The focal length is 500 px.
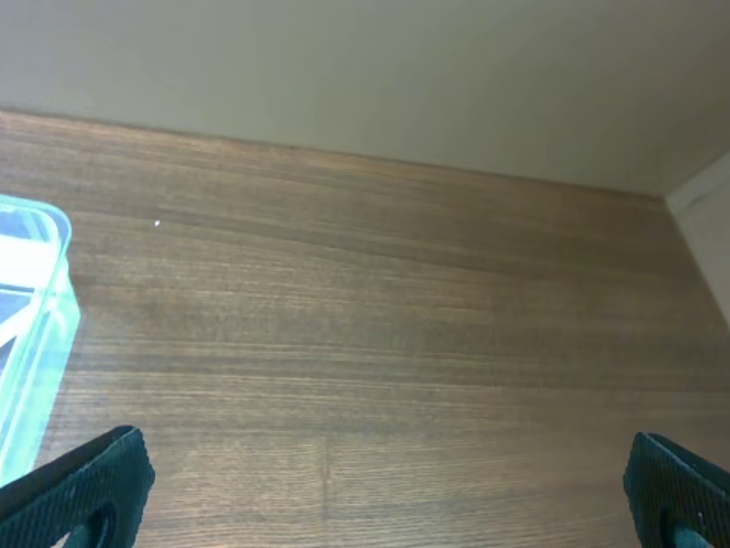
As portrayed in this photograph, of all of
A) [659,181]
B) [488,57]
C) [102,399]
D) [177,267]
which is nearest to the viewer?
[102,399]

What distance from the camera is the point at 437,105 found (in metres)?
0.472

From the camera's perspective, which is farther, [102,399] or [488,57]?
[488,57]

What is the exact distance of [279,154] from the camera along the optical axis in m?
0.491

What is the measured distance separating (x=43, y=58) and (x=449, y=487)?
45.6 centimetres

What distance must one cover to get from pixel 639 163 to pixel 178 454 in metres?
0.579

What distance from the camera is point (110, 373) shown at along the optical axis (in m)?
0.345

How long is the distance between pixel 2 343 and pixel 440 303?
33.2cm

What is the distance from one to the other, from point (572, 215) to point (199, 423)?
46.1 centimetres

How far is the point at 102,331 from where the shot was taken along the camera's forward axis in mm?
358

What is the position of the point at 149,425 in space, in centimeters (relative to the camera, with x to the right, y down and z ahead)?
(-14.4, 10.1, 33.5)

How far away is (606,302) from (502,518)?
265 millimetres

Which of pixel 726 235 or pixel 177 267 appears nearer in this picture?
pixel 177 267

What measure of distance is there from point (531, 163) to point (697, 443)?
13.13 inches

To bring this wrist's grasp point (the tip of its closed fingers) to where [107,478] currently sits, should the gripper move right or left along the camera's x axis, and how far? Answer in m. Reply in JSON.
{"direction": "left", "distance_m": 0.047}

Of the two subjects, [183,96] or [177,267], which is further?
[183,96]

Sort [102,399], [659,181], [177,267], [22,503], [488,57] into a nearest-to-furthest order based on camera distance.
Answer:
[22,503]
[102,399]
[177,267]
[488,57]
[659,181]

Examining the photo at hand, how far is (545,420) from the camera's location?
42.1cm

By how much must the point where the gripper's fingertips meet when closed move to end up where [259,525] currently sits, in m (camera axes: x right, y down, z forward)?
(-0.072, 0.129, 0.227)

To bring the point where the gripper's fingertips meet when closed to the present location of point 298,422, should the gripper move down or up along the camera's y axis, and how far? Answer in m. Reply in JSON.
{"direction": "down", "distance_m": 0.074}

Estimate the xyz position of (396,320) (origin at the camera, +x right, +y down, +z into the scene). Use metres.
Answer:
(0.028, 0.040, 0.431)

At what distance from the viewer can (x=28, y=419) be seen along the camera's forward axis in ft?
1.011

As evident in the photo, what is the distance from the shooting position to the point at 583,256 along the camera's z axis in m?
0.542

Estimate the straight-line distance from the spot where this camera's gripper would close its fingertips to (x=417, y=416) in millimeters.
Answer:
309

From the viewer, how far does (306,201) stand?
1.541ft

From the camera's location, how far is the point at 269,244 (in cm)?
43.5

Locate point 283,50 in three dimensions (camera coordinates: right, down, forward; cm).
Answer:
(-6.6, -18.3, 40.6)
